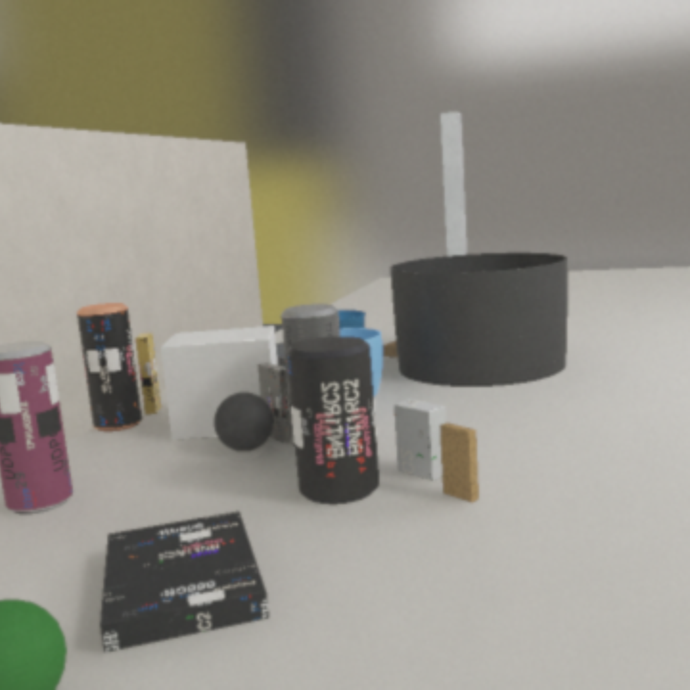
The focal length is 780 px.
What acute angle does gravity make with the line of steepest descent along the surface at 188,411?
0°
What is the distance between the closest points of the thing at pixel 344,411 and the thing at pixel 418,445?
2.7 centimetres
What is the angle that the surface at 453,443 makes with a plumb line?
0°
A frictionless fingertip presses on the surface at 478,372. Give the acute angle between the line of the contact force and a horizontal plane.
3°
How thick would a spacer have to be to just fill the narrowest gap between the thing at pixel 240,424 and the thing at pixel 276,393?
0.6 centimetres
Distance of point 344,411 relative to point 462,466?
9.9 centimetres
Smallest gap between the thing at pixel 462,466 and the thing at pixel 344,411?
5.2 centimetres
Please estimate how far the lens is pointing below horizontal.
11°
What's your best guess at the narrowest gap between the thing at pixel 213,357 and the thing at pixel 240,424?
2.1 centimetres
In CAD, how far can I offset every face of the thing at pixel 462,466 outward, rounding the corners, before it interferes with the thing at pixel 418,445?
2.5 centimetres
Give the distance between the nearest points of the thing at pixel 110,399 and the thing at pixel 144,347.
1.4 centimetres
